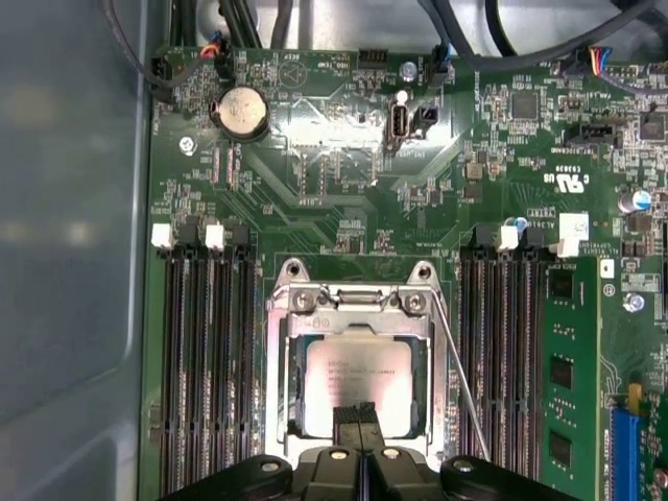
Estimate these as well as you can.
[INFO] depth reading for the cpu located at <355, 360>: 0.167 metres.
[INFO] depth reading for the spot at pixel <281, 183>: 0.177 metres.
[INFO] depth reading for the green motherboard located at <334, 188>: 0.178 metres.
